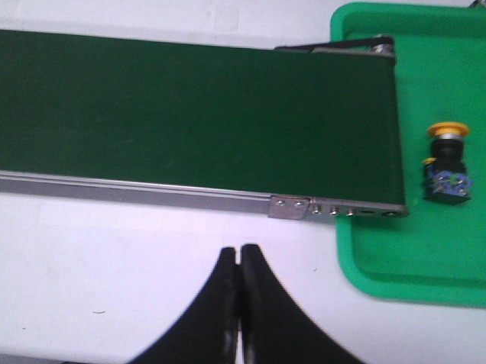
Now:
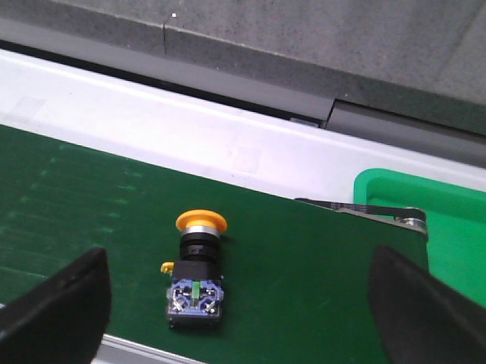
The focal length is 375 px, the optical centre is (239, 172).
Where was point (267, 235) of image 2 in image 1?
[252, 85]
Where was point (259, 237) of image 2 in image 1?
[245, 89]
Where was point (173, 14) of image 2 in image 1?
out of view
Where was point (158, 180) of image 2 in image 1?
[146, 54]
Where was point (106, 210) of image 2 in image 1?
[109, 89]
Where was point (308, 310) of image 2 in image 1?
[292, 139]
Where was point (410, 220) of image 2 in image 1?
[379, 48]
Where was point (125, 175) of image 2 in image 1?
[116, 55]
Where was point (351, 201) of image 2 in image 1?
[329, 39]
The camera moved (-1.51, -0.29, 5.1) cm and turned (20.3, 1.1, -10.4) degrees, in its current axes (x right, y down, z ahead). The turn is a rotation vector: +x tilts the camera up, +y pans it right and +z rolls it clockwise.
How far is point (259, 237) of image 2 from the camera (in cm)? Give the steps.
Match in image 1: (245, 89)
Lens distortion: small
Corrected for the turn = (245, 89) rotated by (-20.3, -1.1, 10.4) degrees = (240, 225)
Disparity in x = 240 - 259 = -19 px
Pixels from centre = 240 - 239 = 1 px
Depth = (focal length * move right - pixels from centre * move ahead) / disparity = (375 * (-1.51) - 1 * 5.1) / (-19) = (-566.25 - 5.1) / (-19) = -571.35 / (-19) = 30.1 cm
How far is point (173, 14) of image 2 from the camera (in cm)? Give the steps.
Match in image 1: out of view, so can't triangulate
Depth ~ 45.1 cm
